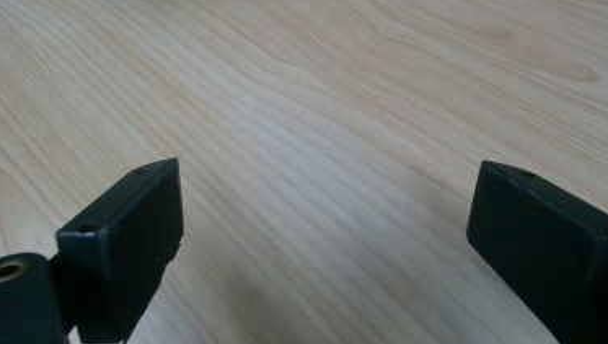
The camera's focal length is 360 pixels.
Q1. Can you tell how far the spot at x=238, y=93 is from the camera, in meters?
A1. Maybe 0.162 m.

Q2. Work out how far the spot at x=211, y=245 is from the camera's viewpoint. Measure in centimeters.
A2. 12.5 cm or so.

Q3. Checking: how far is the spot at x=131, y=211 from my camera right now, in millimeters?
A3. 68 mm from the camera.

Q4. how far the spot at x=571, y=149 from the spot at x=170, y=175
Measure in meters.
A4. That's roughly 0.157 m.

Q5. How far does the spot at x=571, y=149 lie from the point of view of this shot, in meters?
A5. It's about 0.149 m away.

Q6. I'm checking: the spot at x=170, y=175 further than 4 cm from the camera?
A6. yes

